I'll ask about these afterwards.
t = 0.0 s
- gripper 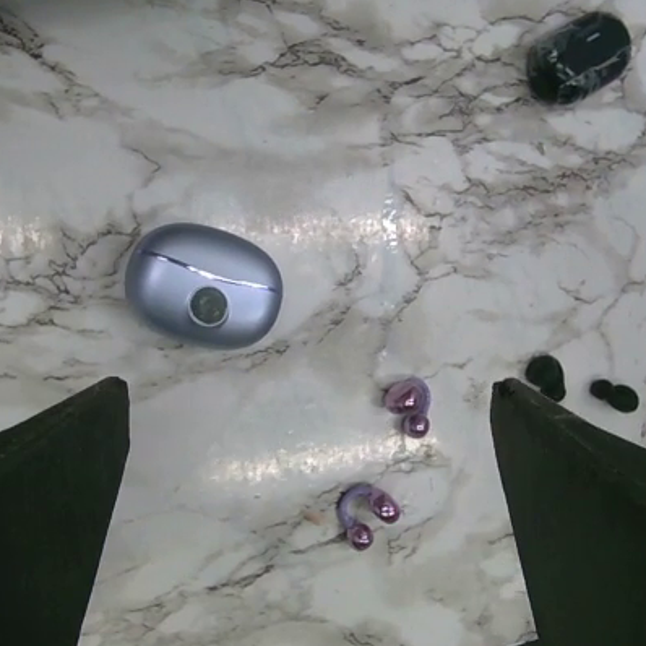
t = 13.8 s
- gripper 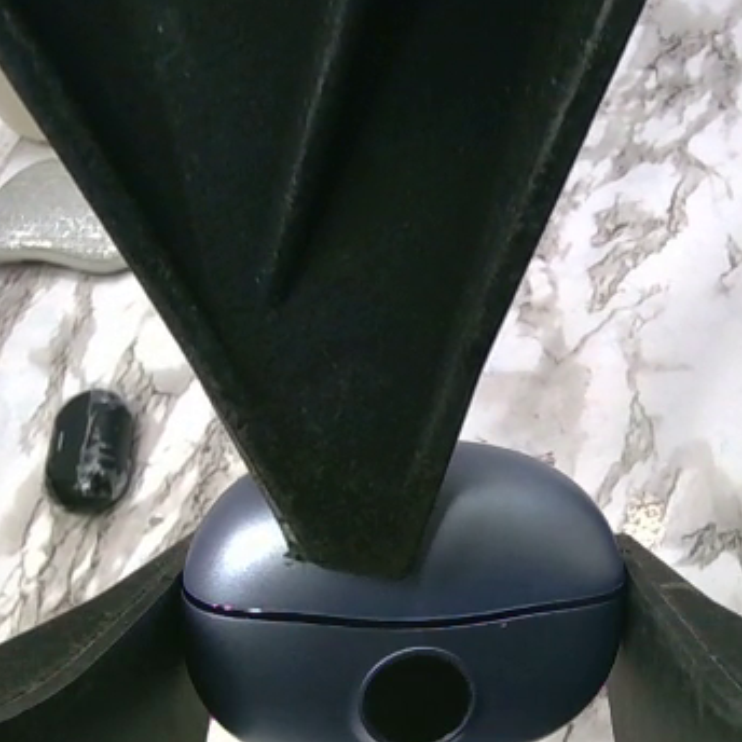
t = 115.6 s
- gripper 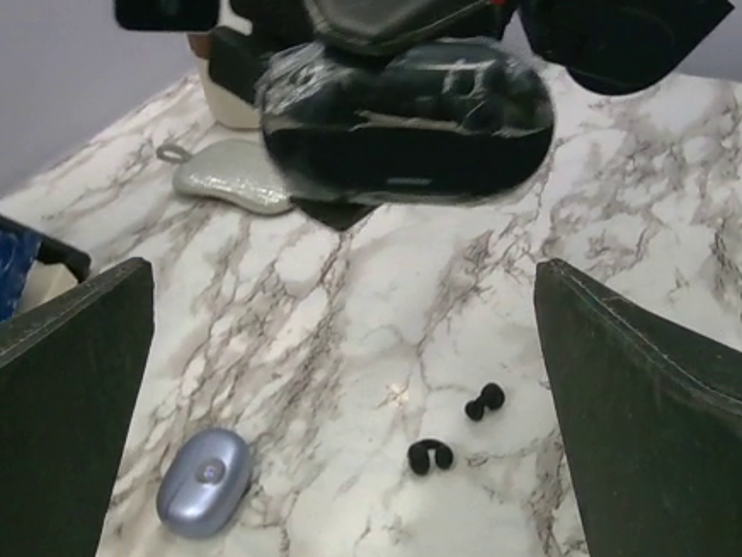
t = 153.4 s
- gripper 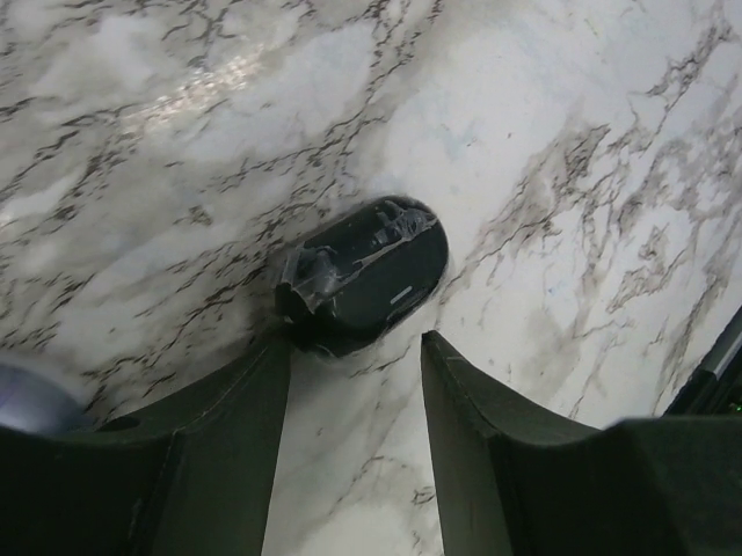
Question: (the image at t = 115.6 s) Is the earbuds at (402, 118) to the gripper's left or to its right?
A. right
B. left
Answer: A

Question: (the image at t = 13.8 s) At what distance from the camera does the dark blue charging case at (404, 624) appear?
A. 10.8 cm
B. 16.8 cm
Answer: A

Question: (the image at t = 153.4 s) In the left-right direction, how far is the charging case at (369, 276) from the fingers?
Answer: Right 0.5 cm.

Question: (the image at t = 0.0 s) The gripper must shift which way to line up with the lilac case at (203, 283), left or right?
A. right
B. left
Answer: B

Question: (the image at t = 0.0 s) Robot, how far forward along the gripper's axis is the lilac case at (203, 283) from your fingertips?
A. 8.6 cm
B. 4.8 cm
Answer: A

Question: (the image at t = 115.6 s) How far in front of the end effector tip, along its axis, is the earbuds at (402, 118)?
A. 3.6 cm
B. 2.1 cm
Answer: B

